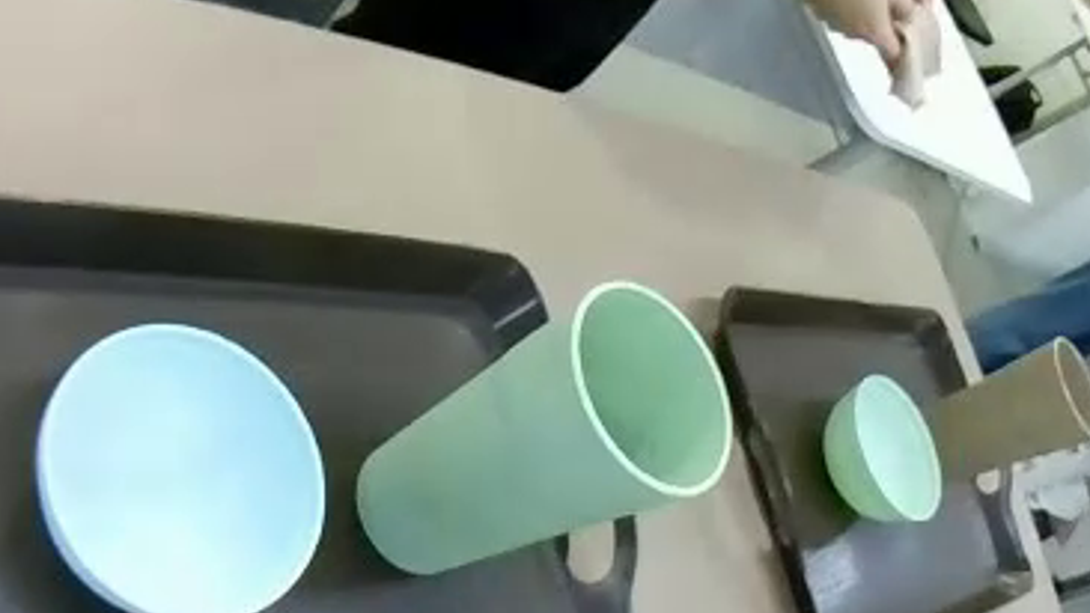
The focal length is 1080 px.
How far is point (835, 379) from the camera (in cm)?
88.5
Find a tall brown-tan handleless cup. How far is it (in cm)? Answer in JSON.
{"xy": [1034, 409], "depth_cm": 78.8}
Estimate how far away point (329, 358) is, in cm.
54.5
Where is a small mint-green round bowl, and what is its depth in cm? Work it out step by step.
Pixel: (883, 459)
Edges: (856, 384), (901, 519)
Apparent span = √((901 - 856)² + (519 - 384)²) = 142 px
True span ≈ 11.0 cm
Distance from the camera = focal length × true span / apparent span = 1080 × 11.0 / 142 = 83.7 cm
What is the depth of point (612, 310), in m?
0.450
